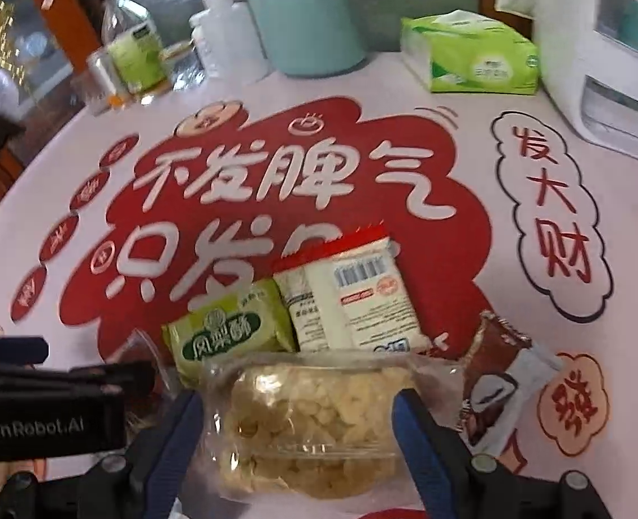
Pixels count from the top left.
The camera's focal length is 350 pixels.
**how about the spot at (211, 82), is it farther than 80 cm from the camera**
No

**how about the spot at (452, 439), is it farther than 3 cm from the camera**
Yes

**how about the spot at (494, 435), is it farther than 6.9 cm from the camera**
Yes

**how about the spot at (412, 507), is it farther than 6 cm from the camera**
Yes

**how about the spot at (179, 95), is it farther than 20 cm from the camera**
Yes

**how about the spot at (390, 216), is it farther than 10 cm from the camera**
Yes

